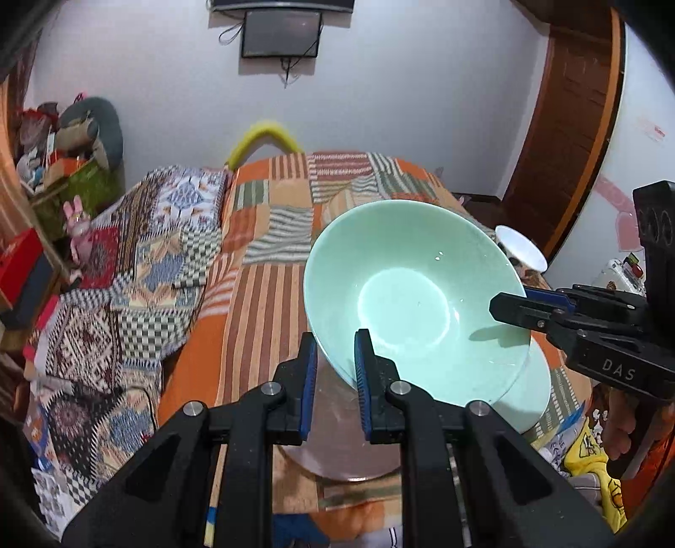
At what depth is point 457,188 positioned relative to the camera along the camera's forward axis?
199.8 centimetres

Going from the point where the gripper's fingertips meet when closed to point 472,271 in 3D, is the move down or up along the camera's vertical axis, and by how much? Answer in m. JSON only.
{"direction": "up", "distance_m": 0.036}

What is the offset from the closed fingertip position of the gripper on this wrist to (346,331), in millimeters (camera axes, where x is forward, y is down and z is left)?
(15, -1, -5)

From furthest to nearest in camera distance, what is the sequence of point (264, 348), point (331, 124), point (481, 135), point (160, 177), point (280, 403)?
point (481, 135), point (331, 124), point (160, 177), point (264, 348), point (280, 403)

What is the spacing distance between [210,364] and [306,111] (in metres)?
1.42

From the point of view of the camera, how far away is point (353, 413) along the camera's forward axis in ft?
0.83

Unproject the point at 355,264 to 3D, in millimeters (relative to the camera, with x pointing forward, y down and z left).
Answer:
(165, -6, -10)

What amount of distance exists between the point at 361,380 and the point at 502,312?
4.30 inches

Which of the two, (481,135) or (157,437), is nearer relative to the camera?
(157,437)

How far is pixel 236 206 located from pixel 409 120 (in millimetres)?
1391

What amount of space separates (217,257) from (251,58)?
3.860ft

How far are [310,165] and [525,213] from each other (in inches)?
82.12

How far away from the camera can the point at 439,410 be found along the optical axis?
6.9 cm

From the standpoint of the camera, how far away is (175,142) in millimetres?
1126

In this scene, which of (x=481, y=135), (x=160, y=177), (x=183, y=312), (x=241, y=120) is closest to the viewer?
(x=183, y=312)

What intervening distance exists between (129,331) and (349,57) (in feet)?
5.16

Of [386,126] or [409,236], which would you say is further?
[386,126]

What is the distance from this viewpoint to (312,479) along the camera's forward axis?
0.652ft

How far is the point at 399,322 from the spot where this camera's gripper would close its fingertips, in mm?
55

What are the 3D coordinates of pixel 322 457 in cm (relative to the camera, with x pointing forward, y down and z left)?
(21.4, 18.7, 1.6)

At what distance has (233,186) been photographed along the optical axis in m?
0.69

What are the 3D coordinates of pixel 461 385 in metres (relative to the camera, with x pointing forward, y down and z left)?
(0.133, 0.068, -0.074)

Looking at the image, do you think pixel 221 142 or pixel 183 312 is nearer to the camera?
pixel 183 312

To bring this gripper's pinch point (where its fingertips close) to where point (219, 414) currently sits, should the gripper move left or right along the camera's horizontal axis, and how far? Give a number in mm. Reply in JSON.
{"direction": "left", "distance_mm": 38}

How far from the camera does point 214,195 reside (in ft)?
2.11

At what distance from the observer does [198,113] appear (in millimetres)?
1069

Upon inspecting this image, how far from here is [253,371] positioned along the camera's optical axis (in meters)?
0.29
